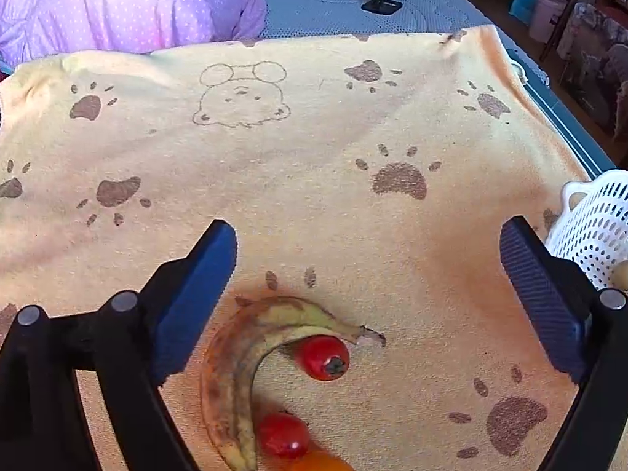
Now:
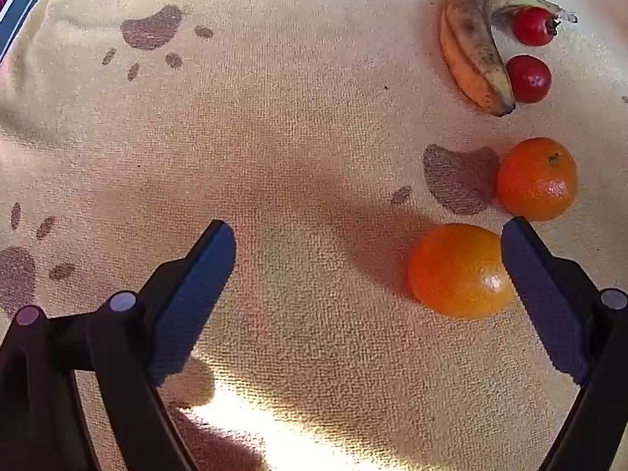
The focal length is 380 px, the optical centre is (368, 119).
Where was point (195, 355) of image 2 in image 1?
out of view
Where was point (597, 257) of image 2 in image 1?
out of view
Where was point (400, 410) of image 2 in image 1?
out of view
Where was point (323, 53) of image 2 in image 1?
hidden
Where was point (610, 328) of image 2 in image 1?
on the gripper
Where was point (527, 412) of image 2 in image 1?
out of view
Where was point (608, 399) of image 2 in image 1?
on the gripper
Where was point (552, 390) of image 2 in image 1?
out of view
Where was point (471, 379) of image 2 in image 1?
out of view
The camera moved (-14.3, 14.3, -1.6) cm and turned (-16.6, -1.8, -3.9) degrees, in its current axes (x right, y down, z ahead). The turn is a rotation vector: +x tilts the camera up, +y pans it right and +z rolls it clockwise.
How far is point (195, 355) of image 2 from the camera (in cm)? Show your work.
Same point in image 1: out of view, so can't triangulate
Estimated depth ≈ 11.4 cm
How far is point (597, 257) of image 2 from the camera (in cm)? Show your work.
Same point in image 1: out of view, so can't triangulate
Estimated depth ≈ 16.3 cm
